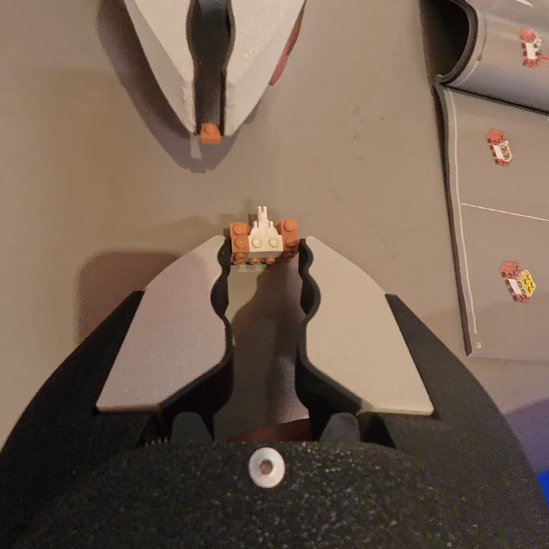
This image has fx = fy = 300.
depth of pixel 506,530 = 5.0 cm.
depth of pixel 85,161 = 14.3 cm.
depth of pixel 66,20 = 15.6 cm.
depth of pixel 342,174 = 18.1 cm.
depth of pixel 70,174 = 14.0 cm.
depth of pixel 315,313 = 8.7 cm.
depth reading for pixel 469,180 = 20.0 cm.
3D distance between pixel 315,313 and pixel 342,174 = 12.2 cm.
